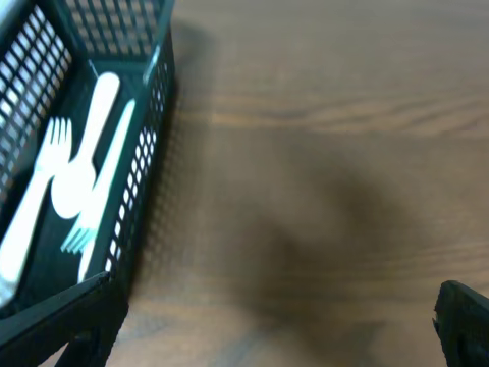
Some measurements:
Measured left/right from the fingertips, the black basket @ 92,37 sits 7.6 in to the left.
The picture puts the black basket at a depth of 13.2 in.
The Euclidean distance from the gripper fingertips to the fork @ 6,271 is 9.6 in.
For alignment with the white plastic utensil @ 73,181, the direction of travel is left.
